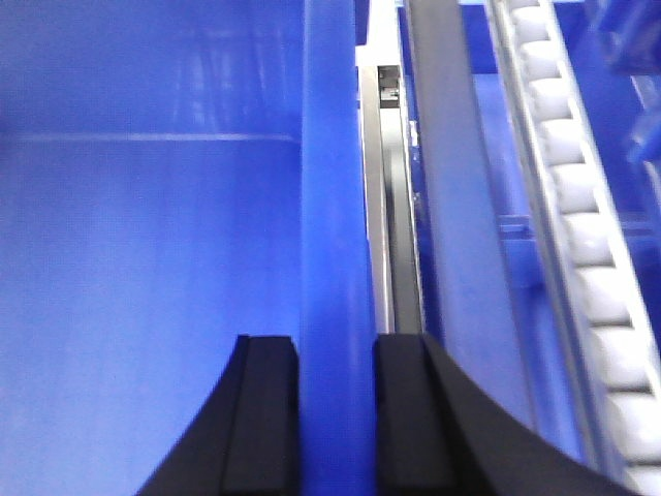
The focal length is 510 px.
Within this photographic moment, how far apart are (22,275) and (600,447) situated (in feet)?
1.054

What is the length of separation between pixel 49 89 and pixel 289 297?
0.175m

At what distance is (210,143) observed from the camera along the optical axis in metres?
0.324

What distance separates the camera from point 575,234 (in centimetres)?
30.1

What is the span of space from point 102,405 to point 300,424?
198mm

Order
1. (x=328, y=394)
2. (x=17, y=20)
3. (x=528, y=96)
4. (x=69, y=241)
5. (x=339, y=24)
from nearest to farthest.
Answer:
(x=328, y=394)
(x=339, y=24)
(x=17, y=20)
(x=69, y=241)
(x=528, y=96)

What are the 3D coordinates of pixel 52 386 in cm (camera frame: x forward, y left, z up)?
(26.3, 14.1, -7.9)

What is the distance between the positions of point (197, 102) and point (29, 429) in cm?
19.1

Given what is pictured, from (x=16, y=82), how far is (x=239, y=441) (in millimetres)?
277

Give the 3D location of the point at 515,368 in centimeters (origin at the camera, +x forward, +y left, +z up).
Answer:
(23.2, -8.4, -6.2)

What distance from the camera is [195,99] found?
0.959 ft

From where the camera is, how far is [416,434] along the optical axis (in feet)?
0.281

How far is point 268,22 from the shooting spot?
0.803 ft

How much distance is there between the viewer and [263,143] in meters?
0.324

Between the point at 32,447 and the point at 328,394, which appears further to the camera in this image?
the point at 32,447

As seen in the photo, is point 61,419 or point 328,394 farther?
point 61,419

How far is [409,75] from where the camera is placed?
35.3 centimetres

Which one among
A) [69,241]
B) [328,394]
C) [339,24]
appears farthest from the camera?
[69,241]

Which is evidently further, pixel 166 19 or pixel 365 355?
pixel 166 19

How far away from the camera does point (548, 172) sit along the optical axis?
325mm

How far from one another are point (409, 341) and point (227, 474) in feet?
0.165

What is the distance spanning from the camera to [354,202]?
0.146 metres

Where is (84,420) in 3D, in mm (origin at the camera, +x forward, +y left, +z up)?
(255, 121, -93)
